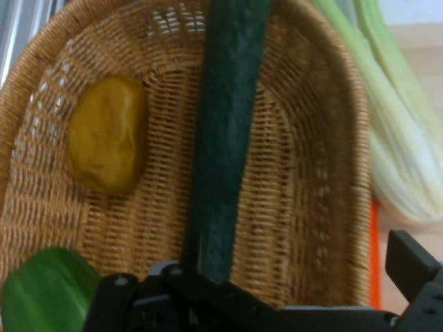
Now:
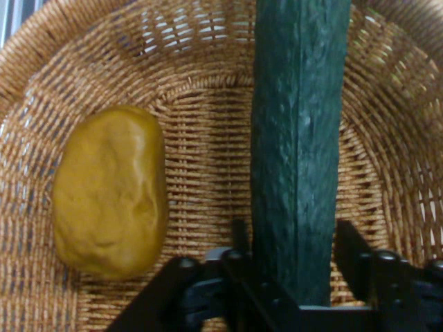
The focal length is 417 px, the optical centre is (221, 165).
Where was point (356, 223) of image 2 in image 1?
[275, 176]
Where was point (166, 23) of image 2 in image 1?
[161, 17]
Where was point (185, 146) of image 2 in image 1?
[167, 109]
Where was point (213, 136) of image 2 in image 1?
[187, 104]
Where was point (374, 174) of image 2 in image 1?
[293, 144]
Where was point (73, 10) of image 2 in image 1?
[93, 4]
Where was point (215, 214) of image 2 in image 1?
[180, 160]
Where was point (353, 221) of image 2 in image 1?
[273, 175]
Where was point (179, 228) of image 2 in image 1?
[154, 167]
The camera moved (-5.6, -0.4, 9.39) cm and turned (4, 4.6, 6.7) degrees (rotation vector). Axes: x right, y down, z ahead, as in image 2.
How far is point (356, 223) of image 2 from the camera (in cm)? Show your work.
Match in image 1: (275, 176)
Lens distortion: small
Without the rotation = (275, 176) rotated by (-4, -4.6, -6.7) degrees = (244, 201)
Shift in x = 244 - 356 = -112 px
Pixels from centre = 244 - 221 = 23 px
Depth = (focal length * move right - pixels from centre * move ahead) / shift = (417 * (-5.6) - 23 * 9.39) / (-112) = (-2335.2 - 215.97) / (-112) = -2551.17 / (-112) = 22.8 cm
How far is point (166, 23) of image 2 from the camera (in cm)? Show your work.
Match in image 1: (161, 17)
Lens distortion: small
Without the rotation = (161, 17) rotated by (-4, -4.6, -6.7) degrees = (113, 57)
Shift in x = 113 - 166 = -53 px
Pixels from centre = 113 - 221 = -108 px
Depth = (focal length * move right - pixels from centre * move ahead) / shift = (417 * (-5.6) - (-108) * 9.39) / (-53) = (-2335.2 - (-1014.12)) / (-53) = -1321.08 / (-53) = 24.9 cm
